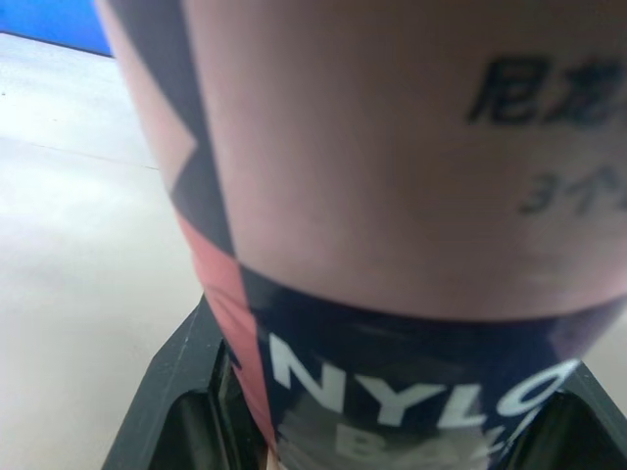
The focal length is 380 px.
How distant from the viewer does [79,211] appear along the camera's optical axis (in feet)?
0.526

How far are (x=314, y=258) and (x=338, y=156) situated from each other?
0.013 meters

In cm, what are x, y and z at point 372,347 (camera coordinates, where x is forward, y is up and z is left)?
(5.1, -1.5, -0.8)

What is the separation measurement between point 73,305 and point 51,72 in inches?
8.19

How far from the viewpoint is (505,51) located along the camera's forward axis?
3.4cm

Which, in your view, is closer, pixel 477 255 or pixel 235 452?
pixel 477 255

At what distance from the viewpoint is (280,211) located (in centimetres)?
4.4

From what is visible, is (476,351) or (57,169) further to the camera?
(57,169)

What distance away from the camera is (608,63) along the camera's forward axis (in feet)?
0.111

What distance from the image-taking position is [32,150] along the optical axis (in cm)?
18.8

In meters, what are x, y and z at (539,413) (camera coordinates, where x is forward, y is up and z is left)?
(0.064, -0.030, -0.038)

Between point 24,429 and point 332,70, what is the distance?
0.118 meters

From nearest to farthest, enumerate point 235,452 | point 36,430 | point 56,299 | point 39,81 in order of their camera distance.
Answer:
point 235,452
point 36,430
point 56,299
point 39,81

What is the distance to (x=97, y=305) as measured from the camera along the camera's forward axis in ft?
0.420

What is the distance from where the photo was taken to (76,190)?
0.170 meters

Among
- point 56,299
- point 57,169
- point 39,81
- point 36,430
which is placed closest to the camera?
point 36,430

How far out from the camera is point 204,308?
0.072 metres

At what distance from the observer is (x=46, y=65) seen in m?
0.262

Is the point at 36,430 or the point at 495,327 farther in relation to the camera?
the point at 36,430

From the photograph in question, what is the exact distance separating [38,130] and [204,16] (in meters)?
0.217

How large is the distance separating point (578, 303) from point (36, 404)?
127 mm

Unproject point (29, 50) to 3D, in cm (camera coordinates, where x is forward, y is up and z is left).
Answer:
(27.4, 13.4, 20.5)

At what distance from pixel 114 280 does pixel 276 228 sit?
0.114 meters
